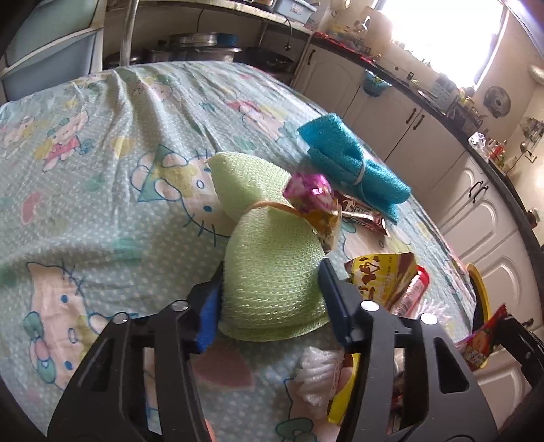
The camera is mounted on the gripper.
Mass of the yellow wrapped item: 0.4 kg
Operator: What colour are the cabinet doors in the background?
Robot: White or off-white
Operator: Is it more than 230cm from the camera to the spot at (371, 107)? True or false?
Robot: False
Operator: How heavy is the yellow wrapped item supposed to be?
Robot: The yellow wrapped item is listed as having a mass of 0.4 kg.
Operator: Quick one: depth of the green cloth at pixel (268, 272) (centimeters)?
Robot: Around 10.2cm
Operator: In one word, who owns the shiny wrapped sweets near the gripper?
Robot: Unknown
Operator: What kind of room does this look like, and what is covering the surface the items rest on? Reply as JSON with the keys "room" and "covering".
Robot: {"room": "kitchen", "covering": "patterned tablecloth"}
